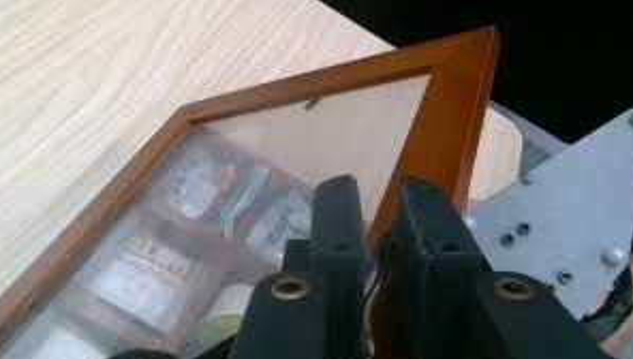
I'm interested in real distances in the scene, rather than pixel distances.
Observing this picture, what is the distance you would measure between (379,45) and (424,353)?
481 mm

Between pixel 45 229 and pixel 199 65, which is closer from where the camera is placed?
pixel 45 229

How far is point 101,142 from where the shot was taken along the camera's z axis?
0.328 m

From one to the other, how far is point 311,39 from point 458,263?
0.437 metres

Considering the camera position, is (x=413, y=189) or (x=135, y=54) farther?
(x=135, y=54)

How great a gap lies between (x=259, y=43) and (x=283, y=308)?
1.345ft

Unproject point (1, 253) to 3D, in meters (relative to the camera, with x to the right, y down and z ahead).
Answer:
(-0.178, 0.042, 0.266)

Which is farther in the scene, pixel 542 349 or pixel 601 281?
pixel 601 281

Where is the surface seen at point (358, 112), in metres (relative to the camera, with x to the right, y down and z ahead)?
(0.019, -0.030, 0.209)

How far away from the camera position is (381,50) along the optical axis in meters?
0.518

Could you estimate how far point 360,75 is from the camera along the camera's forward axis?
221 mm

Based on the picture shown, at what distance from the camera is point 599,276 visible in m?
0.153

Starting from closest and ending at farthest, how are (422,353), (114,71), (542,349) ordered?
(542,349)
(422,353)
(114,71)

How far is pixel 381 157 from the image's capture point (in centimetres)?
17.9

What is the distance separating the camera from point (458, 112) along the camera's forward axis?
16.7 centimetres

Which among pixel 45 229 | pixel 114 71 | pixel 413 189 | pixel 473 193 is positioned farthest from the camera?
pixel 473 193

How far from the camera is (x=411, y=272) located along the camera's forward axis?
84 mm

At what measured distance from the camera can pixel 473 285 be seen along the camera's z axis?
0.074m

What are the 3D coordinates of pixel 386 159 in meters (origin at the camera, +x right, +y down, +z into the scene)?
(0.026, -0.008, 0.176)

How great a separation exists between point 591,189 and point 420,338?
4.62 inches

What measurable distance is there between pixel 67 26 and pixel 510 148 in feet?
1.444

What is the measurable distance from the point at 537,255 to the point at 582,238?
16 millimetres

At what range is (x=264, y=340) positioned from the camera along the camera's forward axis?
0.201 ft
